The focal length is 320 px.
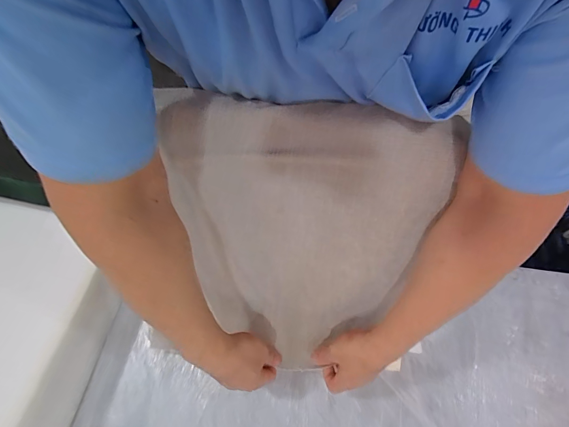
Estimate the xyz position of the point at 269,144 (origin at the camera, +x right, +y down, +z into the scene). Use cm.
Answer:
(-1.5, -7.4, 35.0)

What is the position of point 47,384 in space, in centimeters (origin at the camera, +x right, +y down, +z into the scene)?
(-34.0, 24.6, 49.1)

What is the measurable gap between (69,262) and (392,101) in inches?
42.70

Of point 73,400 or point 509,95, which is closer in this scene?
point 509,95

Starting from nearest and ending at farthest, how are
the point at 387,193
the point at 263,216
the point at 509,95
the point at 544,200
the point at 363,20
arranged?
the point at 363,20
the point at 509,95
the point at 544,200
the point at 387,193
the point at 263,216

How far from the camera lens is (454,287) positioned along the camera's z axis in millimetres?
317

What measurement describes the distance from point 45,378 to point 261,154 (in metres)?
0.456

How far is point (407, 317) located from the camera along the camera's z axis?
0.365 m

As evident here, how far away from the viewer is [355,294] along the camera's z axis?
47.2 centimetres

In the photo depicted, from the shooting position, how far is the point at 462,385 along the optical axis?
21.14 inches

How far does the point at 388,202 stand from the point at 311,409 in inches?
15.22

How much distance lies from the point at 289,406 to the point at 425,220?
392 mm

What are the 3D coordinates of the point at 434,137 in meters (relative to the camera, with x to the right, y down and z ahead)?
(0.159, -0.079, 0.330)

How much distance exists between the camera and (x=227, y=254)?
18.29 inches

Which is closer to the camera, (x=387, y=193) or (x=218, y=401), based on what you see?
(x=387, y=193)

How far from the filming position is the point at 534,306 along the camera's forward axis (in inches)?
23.34

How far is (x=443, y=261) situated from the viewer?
0.330 meters

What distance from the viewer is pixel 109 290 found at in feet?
2.001

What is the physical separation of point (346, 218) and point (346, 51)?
0.208 meters

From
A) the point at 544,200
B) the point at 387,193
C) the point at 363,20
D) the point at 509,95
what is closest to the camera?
the point at 363,20

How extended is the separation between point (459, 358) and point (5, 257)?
1084 mm

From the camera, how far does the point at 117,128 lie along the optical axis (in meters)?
0.240

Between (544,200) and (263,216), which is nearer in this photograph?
(544,200)
